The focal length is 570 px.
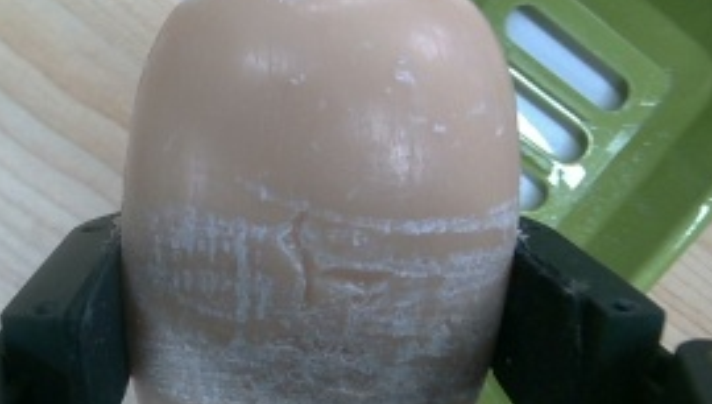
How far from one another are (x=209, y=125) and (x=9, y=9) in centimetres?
12.2

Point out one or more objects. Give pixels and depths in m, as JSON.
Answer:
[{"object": "beige oval soap bar", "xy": [323, 223], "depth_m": 0.070}, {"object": "green slotted soap dish", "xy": [636, 88], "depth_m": 0.176}]

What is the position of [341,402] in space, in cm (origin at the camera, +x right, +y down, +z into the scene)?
(-0.2, 2.8, 7.8)

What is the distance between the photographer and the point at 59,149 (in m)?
0.161

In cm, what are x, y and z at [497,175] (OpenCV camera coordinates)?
(1.8, -0.3, 7.9)

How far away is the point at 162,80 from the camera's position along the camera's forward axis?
7.3cm

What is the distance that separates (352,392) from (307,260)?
0.068ft

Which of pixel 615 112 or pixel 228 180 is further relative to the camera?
pixel 615 112

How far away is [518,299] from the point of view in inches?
3.46

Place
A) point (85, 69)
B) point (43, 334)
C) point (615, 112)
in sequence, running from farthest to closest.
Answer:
point (615, 112)
point (85, 69)
point (43, 334)

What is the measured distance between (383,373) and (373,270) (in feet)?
0.051

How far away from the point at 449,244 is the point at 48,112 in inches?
5.31

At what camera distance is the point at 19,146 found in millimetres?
159

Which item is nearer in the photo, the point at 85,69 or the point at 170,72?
the point at 170,72

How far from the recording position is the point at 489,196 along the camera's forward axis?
78mm

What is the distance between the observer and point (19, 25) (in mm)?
151

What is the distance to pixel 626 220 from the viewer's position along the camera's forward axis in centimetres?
17.4

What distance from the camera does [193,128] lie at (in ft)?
0.227
